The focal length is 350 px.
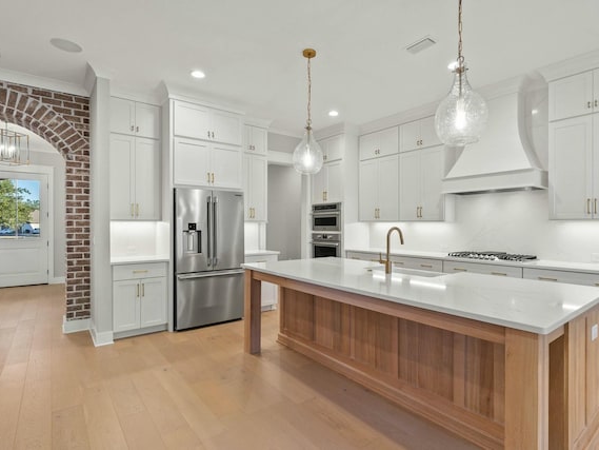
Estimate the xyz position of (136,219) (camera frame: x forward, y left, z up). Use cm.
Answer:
(431, 195, 6)

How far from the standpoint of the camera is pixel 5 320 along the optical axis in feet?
15.5

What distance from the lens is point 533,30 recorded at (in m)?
2.79

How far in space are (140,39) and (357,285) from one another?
2795 millimetres

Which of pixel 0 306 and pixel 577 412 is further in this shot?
pixel 0 306

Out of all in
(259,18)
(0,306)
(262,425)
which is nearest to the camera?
(262,425)

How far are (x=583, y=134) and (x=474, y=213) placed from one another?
1.49m

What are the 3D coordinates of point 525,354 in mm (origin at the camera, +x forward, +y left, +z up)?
(1462, -961, -549)

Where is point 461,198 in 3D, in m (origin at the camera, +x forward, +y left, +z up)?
(4.64, -2.17, 0.35)

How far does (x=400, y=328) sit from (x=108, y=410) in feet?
6.89

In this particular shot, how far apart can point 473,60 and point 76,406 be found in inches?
174

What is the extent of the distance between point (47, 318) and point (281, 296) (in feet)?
11.0

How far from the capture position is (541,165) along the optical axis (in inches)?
147

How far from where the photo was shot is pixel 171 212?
4.24 metres

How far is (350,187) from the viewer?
222 inches

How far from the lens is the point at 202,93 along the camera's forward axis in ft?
14.2

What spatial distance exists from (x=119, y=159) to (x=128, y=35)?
1551mm

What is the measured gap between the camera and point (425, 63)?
3457 mm

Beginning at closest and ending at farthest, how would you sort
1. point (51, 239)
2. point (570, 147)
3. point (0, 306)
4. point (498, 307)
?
point (498, 307) < point (570, 147) < point (0, 306) < point (51, 239)

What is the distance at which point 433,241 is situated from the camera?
198 inches

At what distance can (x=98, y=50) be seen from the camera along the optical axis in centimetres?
334

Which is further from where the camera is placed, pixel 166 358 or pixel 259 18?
pixel 166 358
